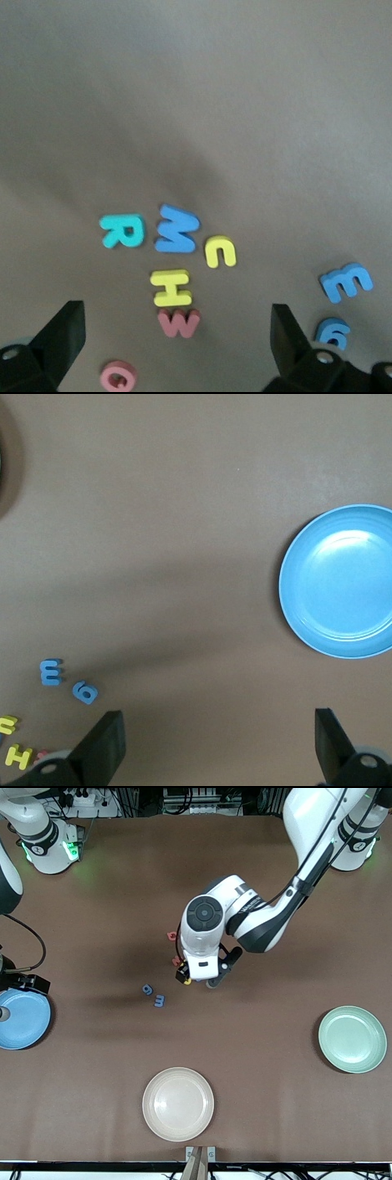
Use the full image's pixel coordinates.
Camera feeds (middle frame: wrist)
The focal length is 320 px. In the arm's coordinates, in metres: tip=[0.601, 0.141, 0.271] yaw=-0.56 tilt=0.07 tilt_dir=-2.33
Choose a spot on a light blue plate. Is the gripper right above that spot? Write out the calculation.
Light blue plate: at (356, 581)
Where the gripper would land: (234, 602)
Offset right in the picture ~ 0.161 m
Offset up in the picture ~ 0.028 m
Picture right, in the arm's axes = (cos(yaw), sin(yaw)) = (cos(-0.56), sin(-0.56)) = (0.847, -0.531)
Picture up, in the arm's axes = (-sin(yaw), cos(yaw)) = (0.531, 0.847)
Move = offset right * picture right + offset up * picture up = 0.161 * (0.847, -0.531) + 0.028 * (0.531, 0.847) = (0.151, -0.062) m
Target = tip + move = (0.601, 0.141) + (0.151, -0.062) = (0.752, 0.079) m
Length of the move = sqrt(0.151**2 + (-0.062)**2) = 0.163 m
Lined up (within 0.02 m)? 0.163 >= 0.02, so no
